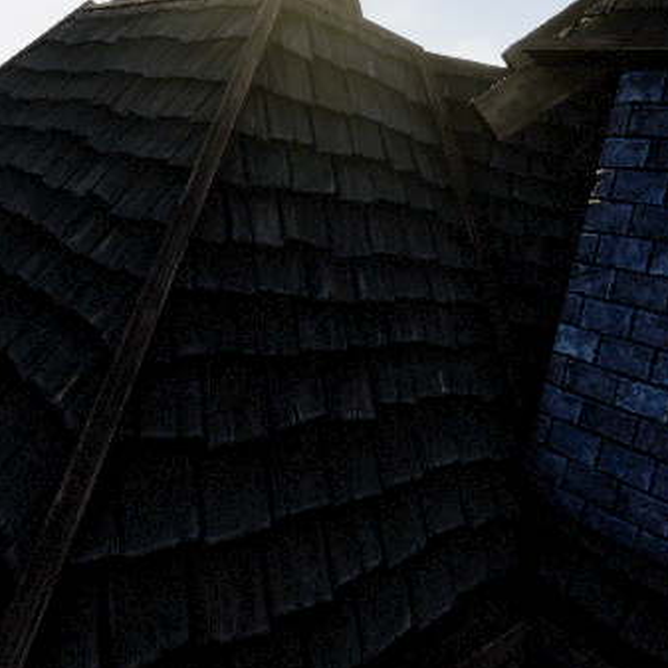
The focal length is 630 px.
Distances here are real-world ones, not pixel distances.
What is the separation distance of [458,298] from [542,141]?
1.57 metres

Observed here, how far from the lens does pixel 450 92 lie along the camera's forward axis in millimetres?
4664

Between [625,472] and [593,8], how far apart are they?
253 centimetres

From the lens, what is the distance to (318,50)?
3.69 metres

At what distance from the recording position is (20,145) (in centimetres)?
424

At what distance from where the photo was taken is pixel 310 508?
9.04 feet

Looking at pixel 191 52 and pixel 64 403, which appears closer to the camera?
pixel 64 403

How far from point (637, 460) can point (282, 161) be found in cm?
243

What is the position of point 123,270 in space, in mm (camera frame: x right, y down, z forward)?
(-910, -285, 2703)

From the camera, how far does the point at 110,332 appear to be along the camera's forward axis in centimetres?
246

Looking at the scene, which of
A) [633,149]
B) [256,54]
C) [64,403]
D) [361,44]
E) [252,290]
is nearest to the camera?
[64,403]

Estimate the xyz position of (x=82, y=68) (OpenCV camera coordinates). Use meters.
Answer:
(-1.93, -2.04, 4.54)

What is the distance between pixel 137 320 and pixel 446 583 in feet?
6.47

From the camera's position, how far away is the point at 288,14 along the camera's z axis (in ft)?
11.8

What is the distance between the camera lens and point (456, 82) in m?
4.71

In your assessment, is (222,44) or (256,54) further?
(222,44)

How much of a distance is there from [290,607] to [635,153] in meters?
2.83

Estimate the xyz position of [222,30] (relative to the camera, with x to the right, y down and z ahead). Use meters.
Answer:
(-0.68, -1.86, 3.63)

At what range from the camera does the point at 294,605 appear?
8.49 feet

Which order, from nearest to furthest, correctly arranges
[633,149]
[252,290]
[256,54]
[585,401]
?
[252,290] < [256,54] < [633,149] < [585,401]

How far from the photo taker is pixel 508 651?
133 inches

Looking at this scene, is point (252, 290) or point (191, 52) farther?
point (191, 52)

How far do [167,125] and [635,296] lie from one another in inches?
106
